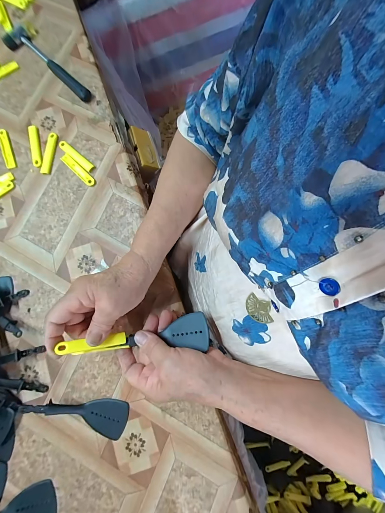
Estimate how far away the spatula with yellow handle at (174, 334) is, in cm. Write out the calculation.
Edge pixels: (54, 346), (210, 342)
True size ≈ 19.4 cm
Apparent size = √((210 - 54)² + (346 - 342)²) = 156 px
Focal length ≈ 220 px
Depth = focal length · true size / apparent size = 220 · 19.4 / 156 = 27.4 cm
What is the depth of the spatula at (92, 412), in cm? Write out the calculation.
Edge pixels: (19, 406), (121, 436)
True size ≈ 14.2 cm
Apparent size = √((121 - 19)² + (436 - 406)²) = 106 px
Depth = focal length · true size / apparent size = 220 · 14.2 / 106 = 29.5 cm
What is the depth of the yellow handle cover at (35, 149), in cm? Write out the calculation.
Edge pixels: (32, 125), (38, 167)
True size ≈ 7.4 cm
Apparent size = √((38 - 32)² + (167 - 125)²) = 42 px
Depth = focal length · true size / apparent size = 220 · 7.4 / 42 = 38.8 cm
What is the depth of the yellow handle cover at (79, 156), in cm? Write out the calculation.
Edge pixels: (59, 142), (92, 170)
True size ≈ 7.3 cm
Apparent size = √((92 - 59)² + (170 - 142)²) = 43 px
Depth = focal length · true size / apparent size = 220 · 7.3 / 43 = 37.3 cm
